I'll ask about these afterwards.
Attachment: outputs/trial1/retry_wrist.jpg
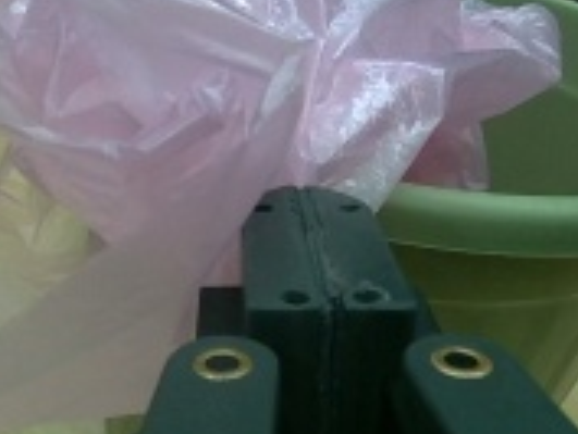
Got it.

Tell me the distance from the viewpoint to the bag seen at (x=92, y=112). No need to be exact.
125mm
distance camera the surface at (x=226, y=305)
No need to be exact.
89mm
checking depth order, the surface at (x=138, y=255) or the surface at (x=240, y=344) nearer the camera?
The surface at (x=240, y=344)
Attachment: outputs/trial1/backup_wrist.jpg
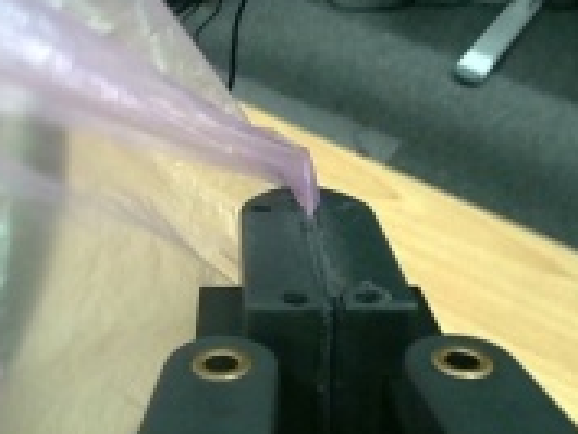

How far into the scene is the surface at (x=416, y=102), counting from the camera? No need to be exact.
1528mm
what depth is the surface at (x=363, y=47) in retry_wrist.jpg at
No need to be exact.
145mm
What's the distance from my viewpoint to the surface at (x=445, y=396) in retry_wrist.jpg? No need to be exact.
67mm
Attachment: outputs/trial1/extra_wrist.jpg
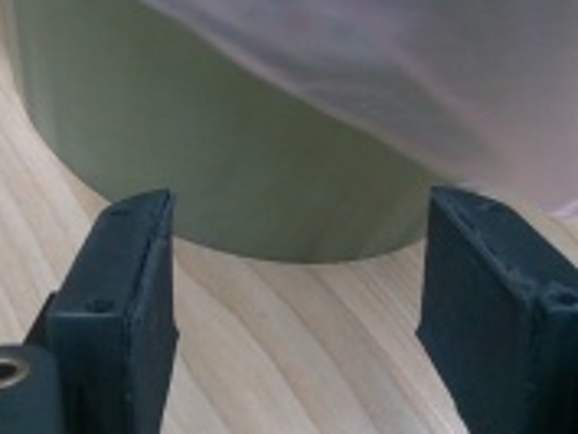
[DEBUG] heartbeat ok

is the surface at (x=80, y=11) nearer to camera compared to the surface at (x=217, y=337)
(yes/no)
Yes
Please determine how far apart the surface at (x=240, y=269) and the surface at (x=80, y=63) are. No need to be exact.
67mm
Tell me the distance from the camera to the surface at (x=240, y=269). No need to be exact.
188mm
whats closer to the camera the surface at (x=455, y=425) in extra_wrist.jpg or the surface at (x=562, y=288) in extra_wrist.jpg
The surface at (x=562, y=288) in extra_wrist.jpg
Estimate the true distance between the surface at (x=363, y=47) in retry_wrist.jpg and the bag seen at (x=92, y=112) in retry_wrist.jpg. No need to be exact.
56mm
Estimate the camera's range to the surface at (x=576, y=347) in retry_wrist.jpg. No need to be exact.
188mm
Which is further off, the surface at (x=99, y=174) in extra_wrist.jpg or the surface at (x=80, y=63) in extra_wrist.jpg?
The surface at (x=99, y=174) in extra_wrist.jpg
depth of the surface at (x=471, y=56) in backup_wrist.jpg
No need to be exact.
1610mm
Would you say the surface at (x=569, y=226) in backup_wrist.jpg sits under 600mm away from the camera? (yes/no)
No
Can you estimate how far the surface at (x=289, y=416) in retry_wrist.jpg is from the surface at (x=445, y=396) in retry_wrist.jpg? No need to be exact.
20mm
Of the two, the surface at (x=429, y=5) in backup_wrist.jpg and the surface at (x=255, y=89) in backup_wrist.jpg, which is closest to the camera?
The surface at (x=255, y=89) in backup_wrist.jpg
